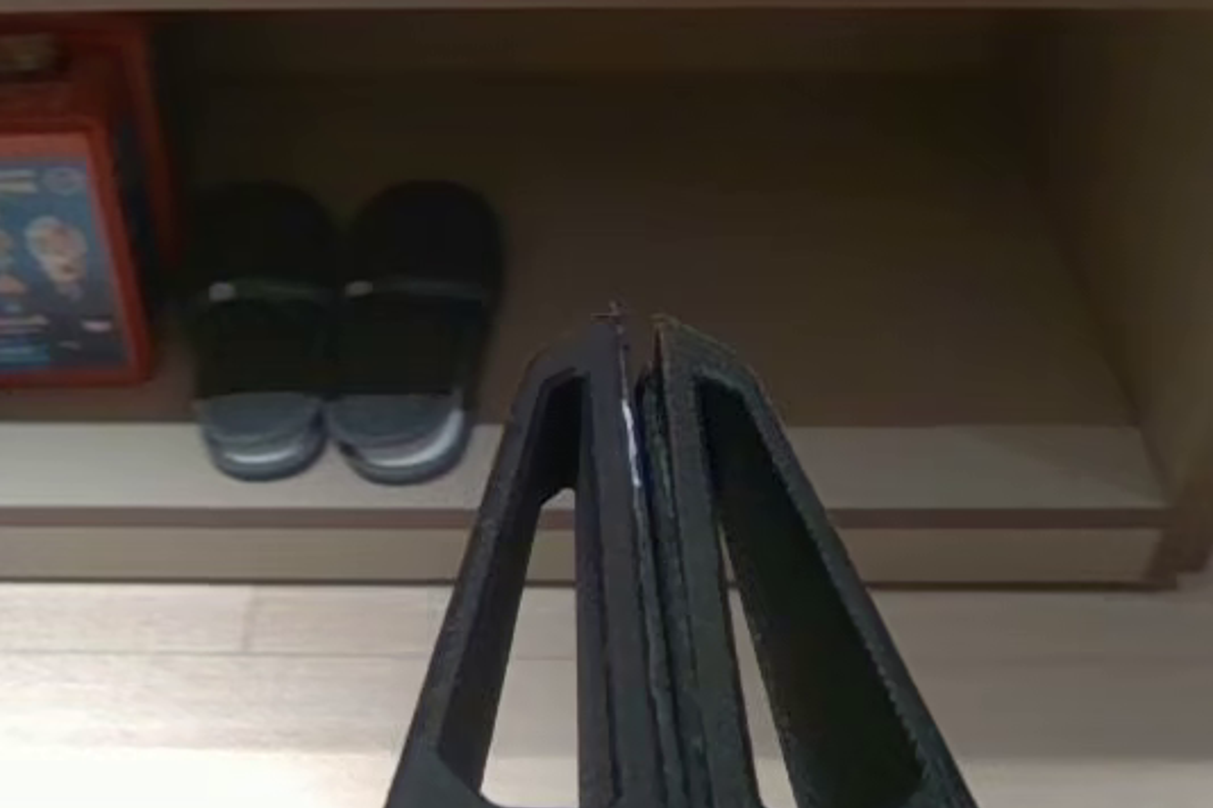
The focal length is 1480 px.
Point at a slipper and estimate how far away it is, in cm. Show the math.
Pixel: (423, 230)
Edges: (336, 322), (487, 342)
Span in the image = sqrt((487 - 336)^2 + (342 - 322)^2) = 152 px
Real span: about 10.0 cm
Depth = focal length * real span / span in the image = 1480 * 10.0 / 152 = 97.4 cm
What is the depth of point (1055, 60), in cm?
109.8
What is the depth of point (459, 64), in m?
1.248
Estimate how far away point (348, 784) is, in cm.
85.6
